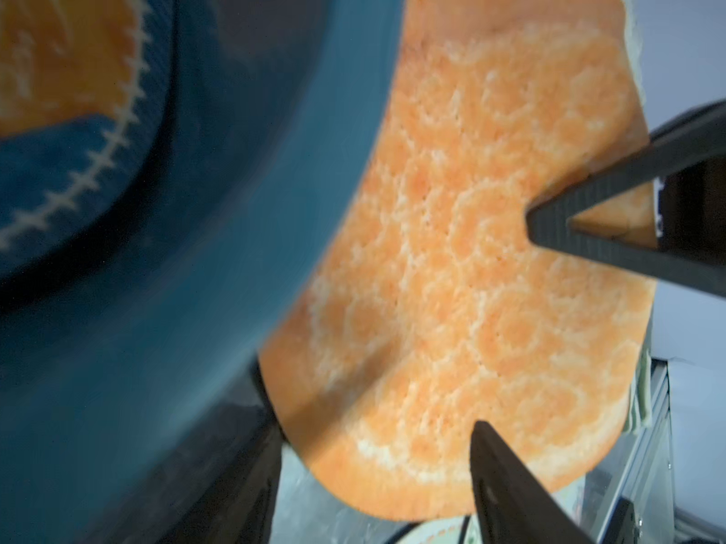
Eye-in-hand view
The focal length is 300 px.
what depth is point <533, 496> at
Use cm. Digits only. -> 6.6
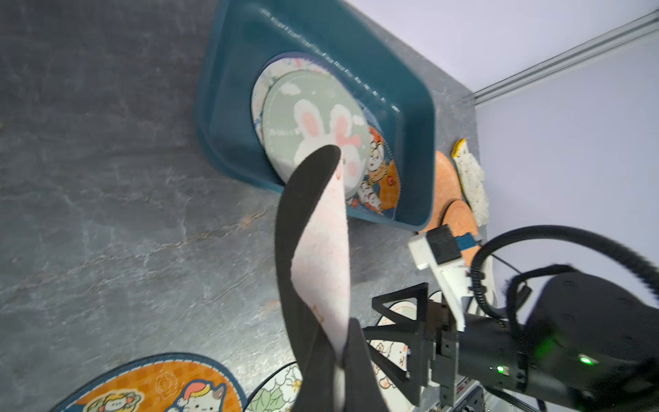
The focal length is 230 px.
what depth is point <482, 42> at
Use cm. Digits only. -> 52.9
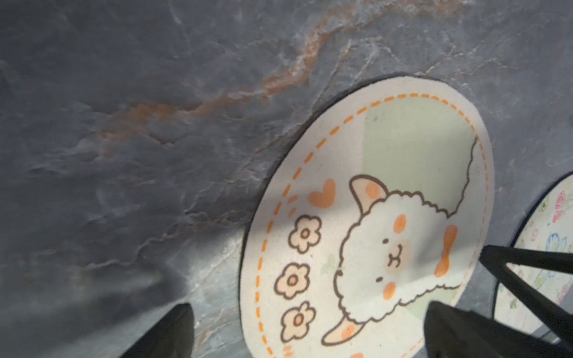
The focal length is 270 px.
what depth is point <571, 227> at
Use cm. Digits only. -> 24.8
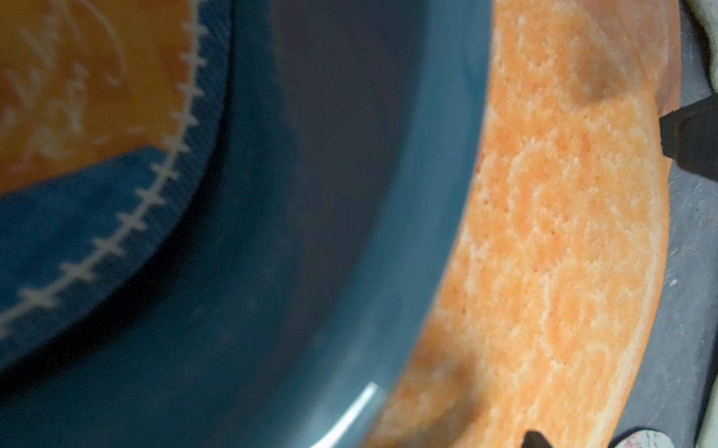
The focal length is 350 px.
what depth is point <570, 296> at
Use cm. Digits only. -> 11.5
